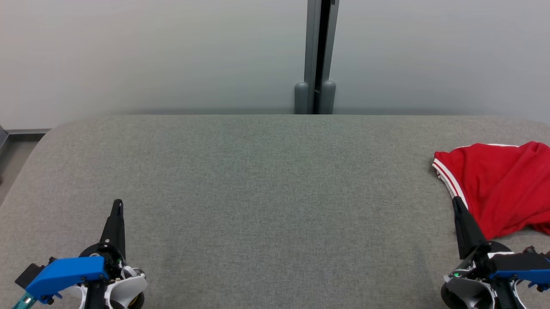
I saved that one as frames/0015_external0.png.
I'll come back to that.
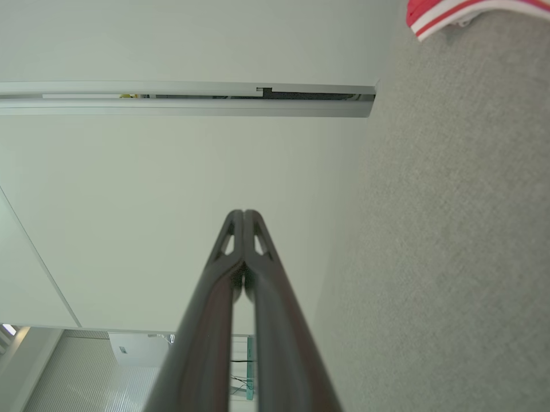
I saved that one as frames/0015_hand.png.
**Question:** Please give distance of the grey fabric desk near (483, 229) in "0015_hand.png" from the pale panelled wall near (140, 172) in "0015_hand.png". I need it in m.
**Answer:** about 0.743 m

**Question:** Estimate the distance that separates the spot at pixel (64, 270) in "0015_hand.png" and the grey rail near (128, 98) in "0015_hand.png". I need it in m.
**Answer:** about 0.699 m

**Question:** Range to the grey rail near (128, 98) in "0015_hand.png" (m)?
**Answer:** about 0.628 m

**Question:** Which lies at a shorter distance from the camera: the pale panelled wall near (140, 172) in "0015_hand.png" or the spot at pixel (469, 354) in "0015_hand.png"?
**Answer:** the spot at pixel (469, 354) in "0015_hand.png"

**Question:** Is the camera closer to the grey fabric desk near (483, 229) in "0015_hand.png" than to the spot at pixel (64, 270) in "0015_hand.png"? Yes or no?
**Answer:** yes

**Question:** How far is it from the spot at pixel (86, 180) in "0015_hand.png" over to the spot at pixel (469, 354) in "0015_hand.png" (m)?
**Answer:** about 0.859 m

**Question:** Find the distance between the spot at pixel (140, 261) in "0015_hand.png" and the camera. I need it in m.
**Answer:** about 0.914 m

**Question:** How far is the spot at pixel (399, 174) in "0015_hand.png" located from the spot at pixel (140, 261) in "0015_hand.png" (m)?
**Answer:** about 0.885 m

